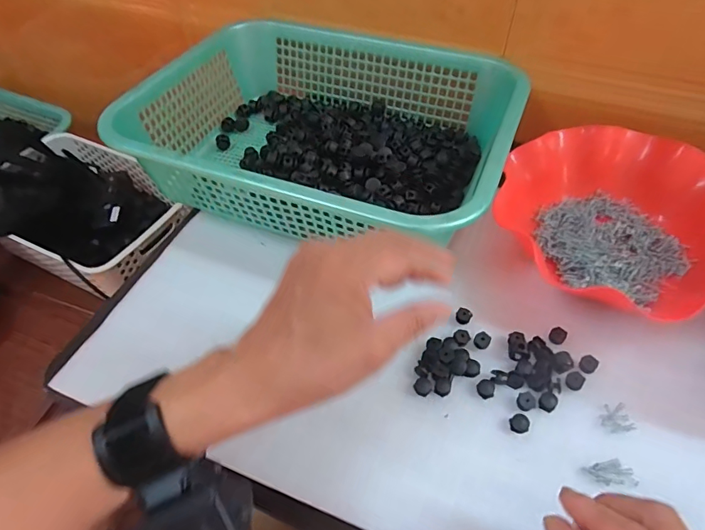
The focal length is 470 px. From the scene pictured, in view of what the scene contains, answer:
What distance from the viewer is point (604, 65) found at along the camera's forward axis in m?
0.514

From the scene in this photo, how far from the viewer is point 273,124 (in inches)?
23.67

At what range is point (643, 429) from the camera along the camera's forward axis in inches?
13.83

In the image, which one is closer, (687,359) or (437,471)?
(437,471)

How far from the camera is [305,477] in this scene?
1.096 feet

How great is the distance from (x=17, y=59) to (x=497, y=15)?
111.5 centimetres

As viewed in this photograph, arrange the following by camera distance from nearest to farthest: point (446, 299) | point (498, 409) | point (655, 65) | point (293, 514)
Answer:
point (293, 514)
point (498, 409)
point (446, 299)
point (655, 65)

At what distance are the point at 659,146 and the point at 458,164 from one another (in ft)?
0.654

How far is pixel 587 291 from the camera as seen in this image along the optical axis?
38.3cm

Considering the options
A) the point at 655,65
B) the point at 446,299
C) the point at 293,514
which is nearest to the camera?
the point at 293,514

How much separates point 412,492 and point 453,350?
4.52 inches

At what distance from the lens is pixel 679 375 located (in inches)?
14.81

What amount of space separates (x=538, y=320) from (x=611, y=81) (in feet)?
0.994

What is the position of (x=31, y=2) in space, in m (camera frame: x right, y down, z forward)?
(-0.720, -0.588, 1.046)

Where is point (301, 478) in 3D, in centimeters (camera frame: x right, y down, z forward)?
(-3.6, 15.2, 33.3)

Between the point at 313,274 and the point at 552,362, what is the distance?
0.801 ft

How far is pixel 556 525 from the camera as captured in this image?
264 millimetres

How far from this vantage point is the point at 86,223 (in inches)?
26.91

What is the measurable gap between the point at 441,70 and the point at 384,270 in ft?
1.308

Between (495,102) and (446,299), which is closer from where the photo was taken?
(446,299)

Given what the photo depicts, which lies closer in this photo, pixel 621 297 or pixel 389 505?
pixel 389 505

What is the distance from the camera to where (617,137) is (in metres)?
0.485

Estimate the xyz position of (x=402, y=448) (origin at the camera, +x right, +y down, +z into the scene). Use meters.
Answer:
(0.038, 0.139, 0.355)
